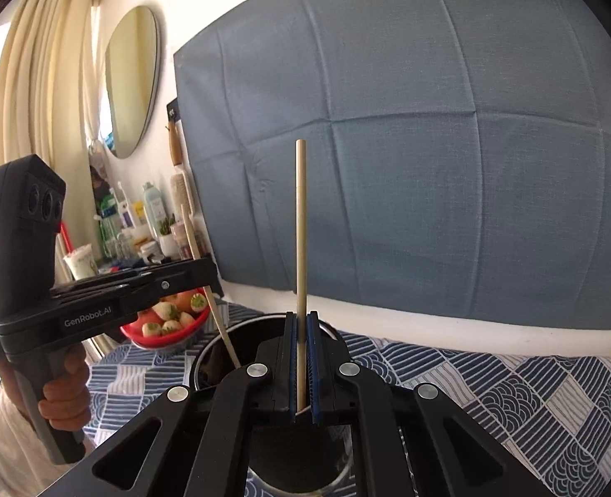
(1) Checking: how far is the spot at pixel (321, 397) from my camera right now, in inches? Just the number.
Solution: 2.7
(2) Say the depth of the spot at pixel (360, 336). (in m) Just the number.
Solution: 0.373
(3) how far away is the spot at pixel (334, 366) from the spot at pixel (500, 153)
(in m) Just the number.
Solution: 0.320
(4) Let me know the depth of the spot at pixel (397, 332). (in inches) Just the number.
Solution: 14.5
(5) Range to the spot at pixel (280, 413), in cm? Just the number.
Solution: 6.4
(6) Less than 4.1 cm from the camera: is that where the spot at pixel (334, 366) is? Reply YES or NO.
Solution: NO.
